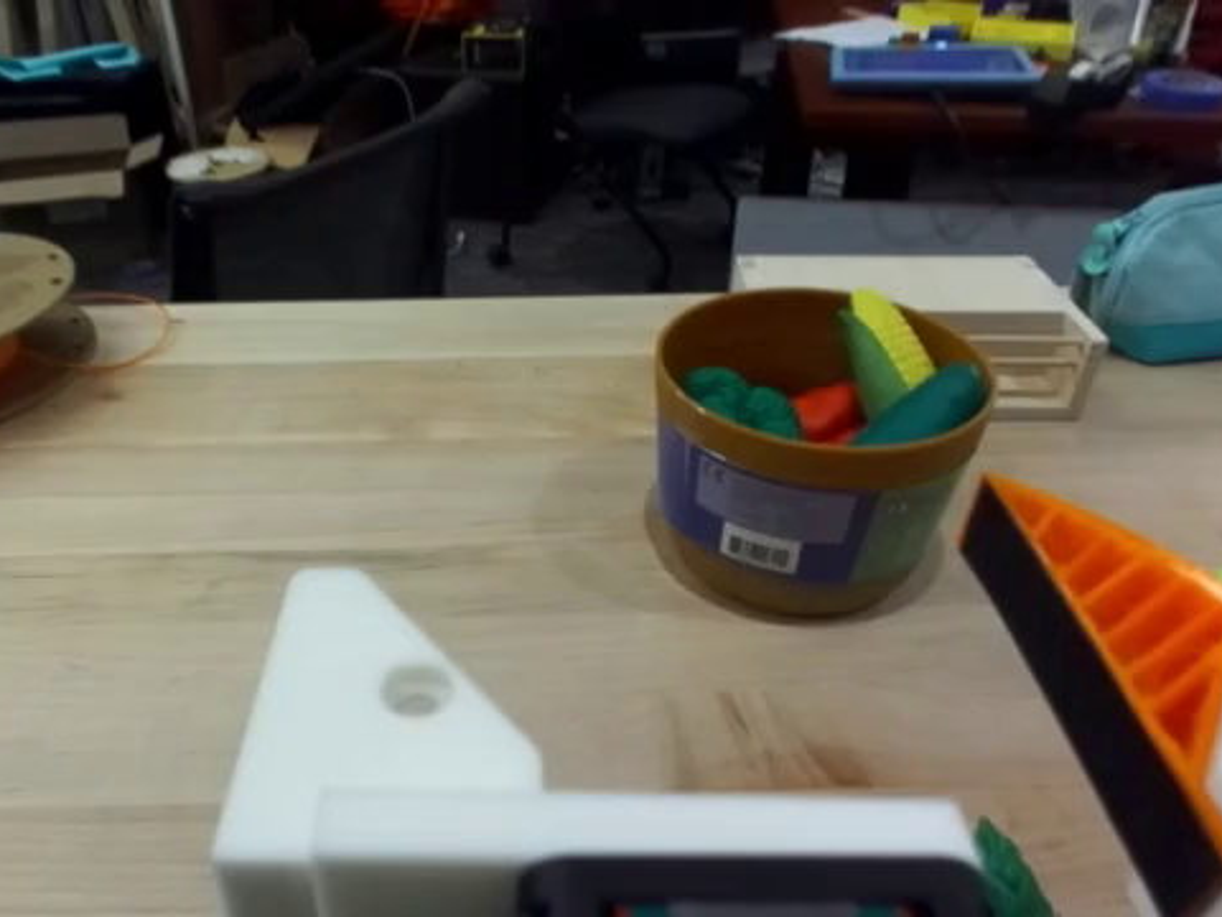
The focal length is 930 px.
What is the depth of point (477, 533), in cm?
45.3
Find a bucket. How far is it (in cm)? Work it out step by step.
Position in the image: (800, 520)
Opposite edges: (658, 453), (971, 453)
Apparent size = 971 - 658 = 313 px
Physical size: about 12.1 cm
Depth = focal length * physical size / apparent size = 930 * 12.1 / 313 = 36.0 cm
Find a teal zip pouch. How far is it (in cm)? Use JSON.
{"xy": [1218, 271], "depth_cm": 55.9}
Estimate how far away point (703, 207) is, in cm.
304.8
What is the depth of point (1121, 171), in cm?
150.9
